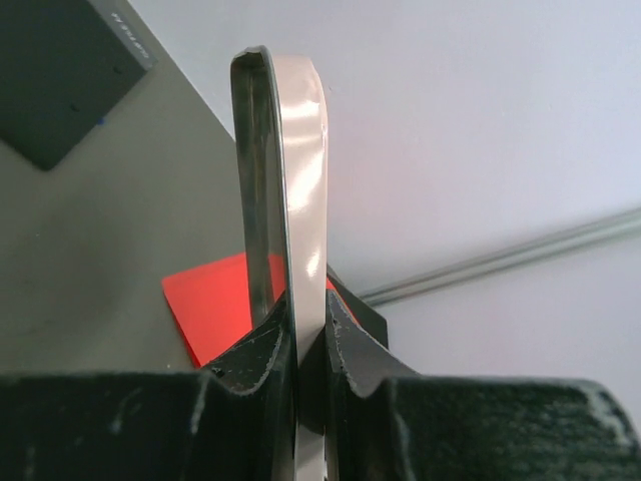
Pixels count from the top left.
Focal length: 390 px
Is the surface at (454, 262) nearer to the camera than the surface at (540, 109), or the other way round? Answer: the surface at (540, 109)
How far do you reckon the surface at (302, 194) is from the surface at (454, 262)? I need it in cm. Answer: roughly 71.5 centimeters
What's the spatial distance between the surface at (368, 68) and the surface at (52, 27)? I need it in cm. Answer: roughly 36.3 centimeters
Give the depth of the surface at (302, 194) relative to the camera. I need it in cm. Answer: roughly 9.9 centimeters
How far off is the surface at (368, 68) from whoever took this picture? I need it in cm. Answer: roughly 53.6 centimeters
How far does the surface at (207, 42) lie from the point of view of this shot? I need it in cm. Answer: roughly 53.0 centimeters
From this vantage point, how far off is the surface at (418, 160)? I need it in cm. Answer: roughly 62.4 centimeters
From where this photo was taken, how far away is the surface at (52, 27)? I need it in cm. Answer: roughly 36.8 centimeters
